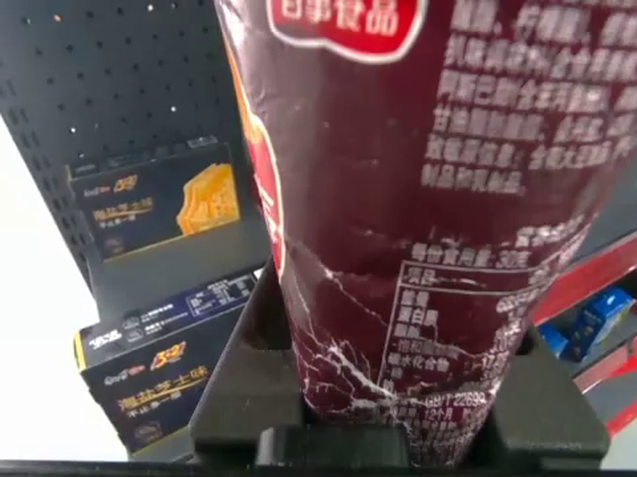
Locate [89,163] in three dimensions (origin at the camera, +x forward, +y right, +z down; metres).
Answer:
(0.434, -0.223, -0.073)

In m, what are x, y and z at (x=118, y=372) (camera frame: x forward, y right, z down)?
(0.269, -0.122, 0.083)

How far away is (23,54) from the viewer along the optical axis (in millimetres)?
371

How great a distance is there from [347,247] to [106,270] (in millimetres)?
460

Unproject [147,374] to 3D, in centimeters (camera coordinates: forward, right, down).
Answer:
(28.2, -10.9, 8.7)

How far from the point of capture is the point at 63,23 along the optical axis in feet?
1.233

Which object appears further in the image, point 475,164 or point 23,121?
point 23,121

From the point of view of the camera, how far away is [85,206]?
421 millimetres

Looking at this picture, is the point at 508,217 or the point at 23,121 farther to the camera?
the point at 23,121

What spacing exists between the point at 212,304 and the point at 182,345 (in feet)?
0.106

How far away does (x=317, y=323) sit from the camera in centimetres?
6.4

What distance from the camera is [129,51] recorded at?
41.1 centimetres

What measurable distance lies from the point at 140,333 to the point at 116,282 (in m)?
0.191

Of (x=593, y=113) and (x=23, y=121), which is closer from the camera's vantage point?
(x=593, y=113)

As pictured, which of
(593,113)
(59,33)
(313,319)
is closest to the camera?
(593,113)

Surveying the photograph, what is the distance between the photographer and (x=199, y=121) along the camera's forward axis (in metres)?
0.481

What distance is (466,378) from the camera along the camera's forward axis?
6.5 cm

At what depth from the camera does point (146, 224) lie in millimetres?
463

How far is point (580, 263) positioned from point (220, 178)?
444mm

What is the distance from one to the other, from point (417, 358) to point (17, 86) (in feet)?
1.443

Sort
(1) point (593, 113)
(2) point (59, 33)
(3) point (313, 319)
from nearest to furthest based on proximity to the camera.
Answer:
(1) point (593, 113) → (3) point (313, 319) → (2) point (59, 33)

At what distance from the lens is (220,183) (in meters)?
0.492
